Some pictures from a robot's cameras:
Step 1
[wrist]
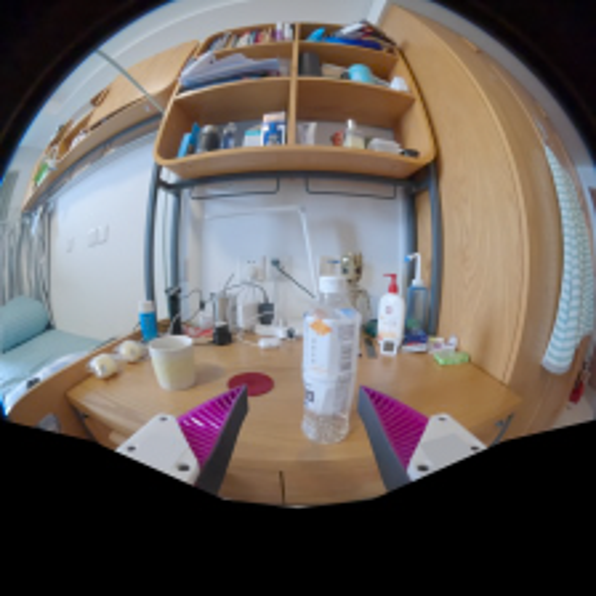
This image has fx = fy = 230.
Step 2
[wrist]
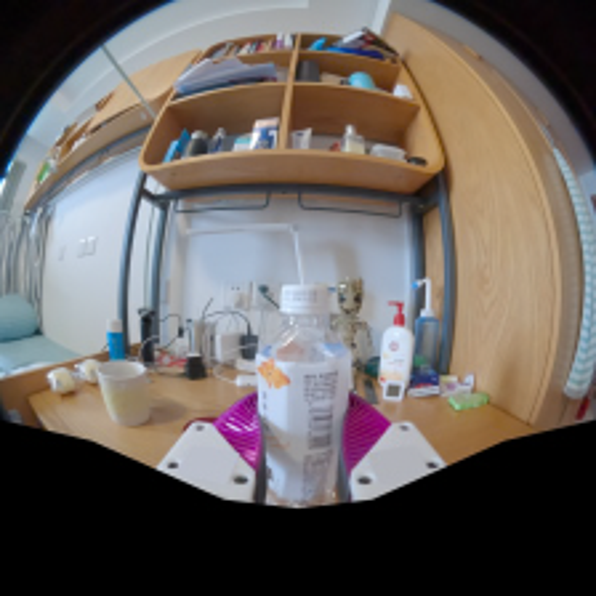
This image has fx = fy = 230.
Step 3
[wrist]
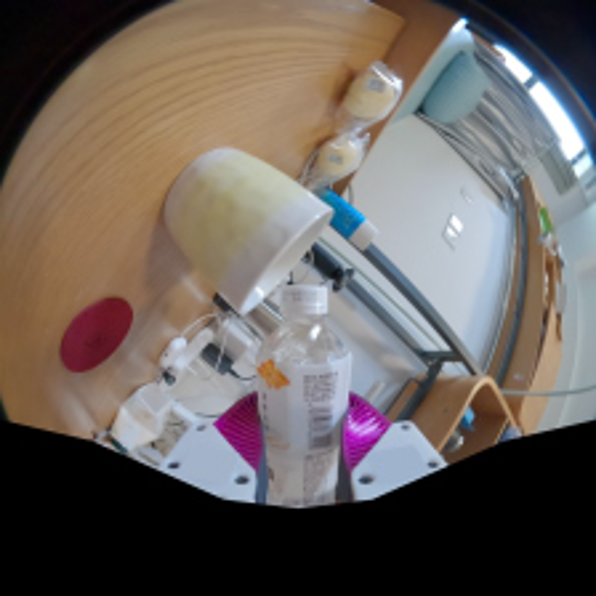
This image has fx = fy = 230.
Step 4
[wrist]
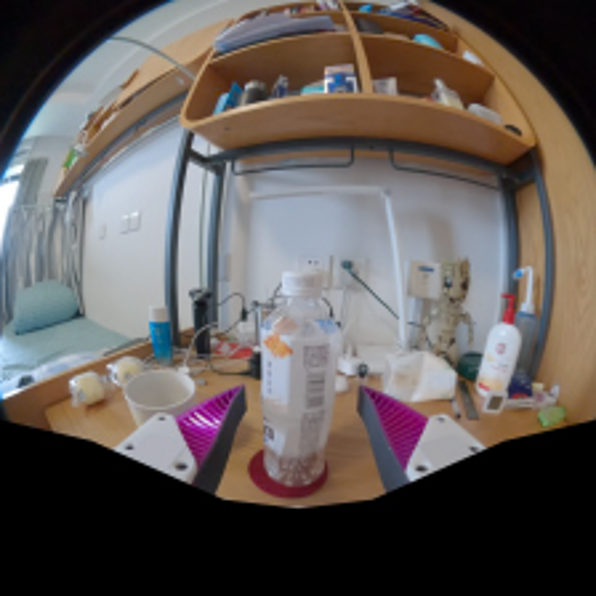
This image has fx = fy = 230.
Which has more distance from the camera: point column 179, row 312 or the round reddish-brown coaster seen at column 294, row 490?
Farther: point column 179, row 312
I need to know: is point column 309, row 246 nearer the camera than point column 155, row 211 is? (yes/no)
Yes.
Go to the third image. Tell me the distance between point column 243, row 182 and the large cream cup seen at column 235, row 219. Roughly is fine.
The distance is about 22 mm.
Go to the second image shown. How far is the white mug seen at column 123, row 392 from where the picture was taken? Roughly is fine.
About 224 mm from the camera.
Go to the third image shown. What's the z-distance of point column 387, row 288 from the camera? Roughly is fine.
Roughly 636 mm.
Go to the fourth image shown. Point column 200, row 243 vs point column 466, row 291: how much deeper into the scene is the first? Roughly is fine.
Depth difference is 286 mm.
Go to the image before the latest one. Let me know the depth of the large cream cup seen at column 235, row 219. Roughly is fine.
Roughly 105 mm from the viewpoint.
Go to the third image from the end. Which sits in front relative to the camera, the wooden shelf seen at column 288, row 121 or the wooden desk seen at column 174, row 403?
the wooden desk
